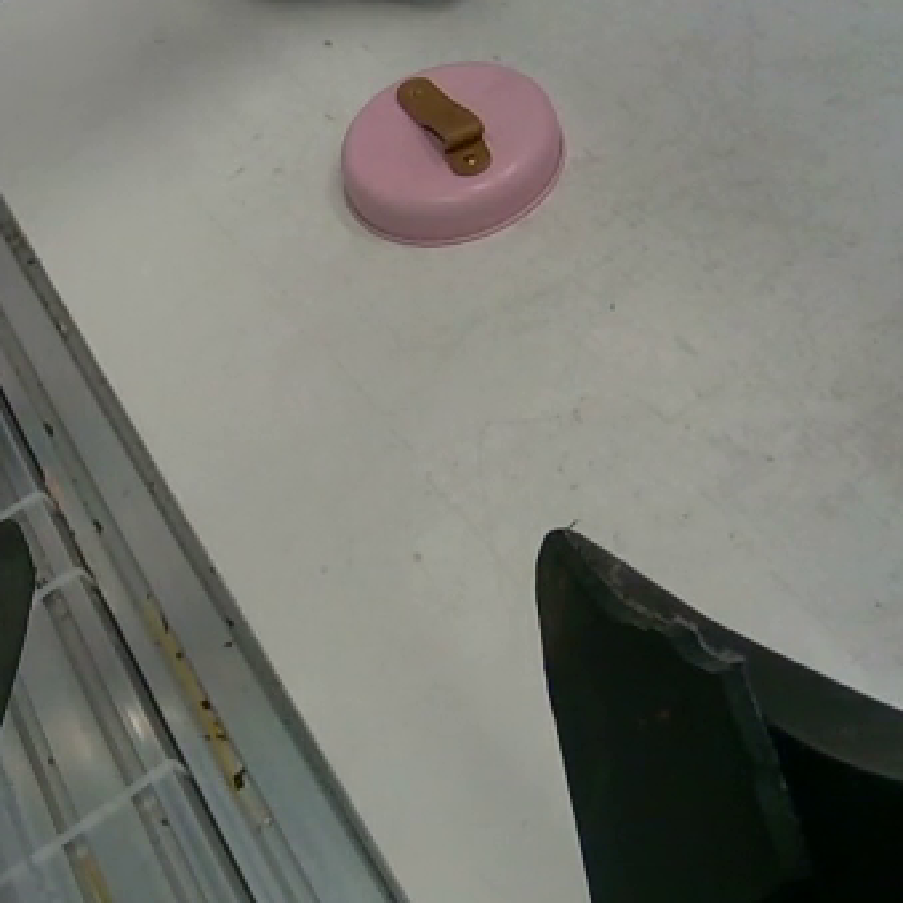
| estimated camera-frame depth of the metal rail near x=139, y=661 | 0.418 m |
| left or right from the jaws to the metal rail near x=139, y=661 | left |
